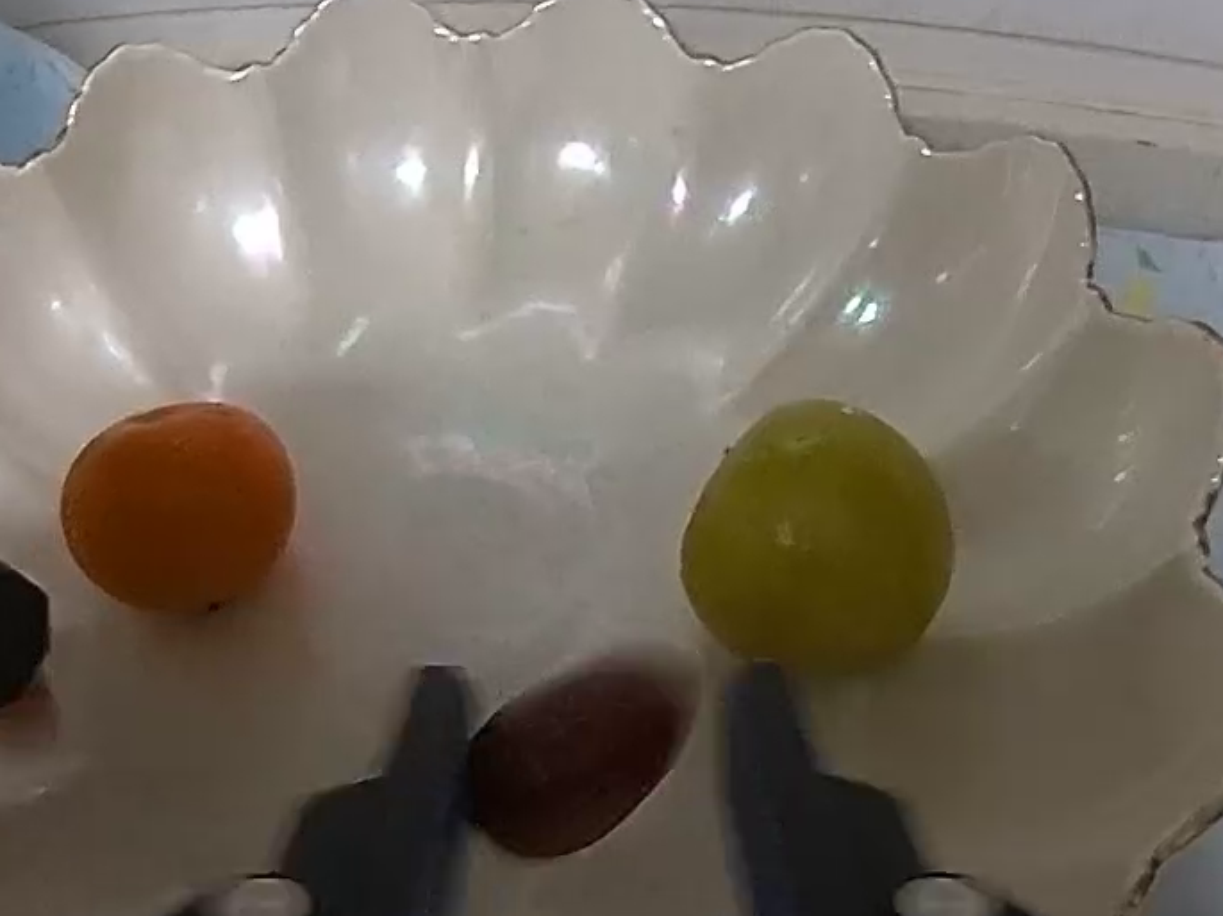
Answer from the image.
Q: Any idea how wide the dark maroon oval fruit at pixel (586, 745) is in cm? Roughly is fine. Use a full sentence.
A: A grasp on the dark maroon oval fruit at pixel (586, 745) requires a jaw opening of about 2 cm.
Q: How far into the scene is the green fruit at pixel (815, 543), counting from the camera in cm? Roughly is fine. Use a full sentence.
A: The distance from the camera to the green fruit at pixel (815, 543) is 18 cm.
Q: Can u tell how long the dark maroon oval fruit at pixel (586, 745) is
[cm] Roughly is fine. Use a full sentence.
A: Measured end to end, the dark maroon oval fruit at pixel (586, 745) is approximately 3 cm.
Q: So how far is the dark maroon oval fruit at pixel (586, 745) from the white bowl at pixel (507, 277) in cm? Roughly is fine. Use a full sentence.
A: In the real scene, the dark maroon oval fruit at pixel (586, 745) and the white bowl at pixel (507, 277) are separated by 17 cm, point to point.
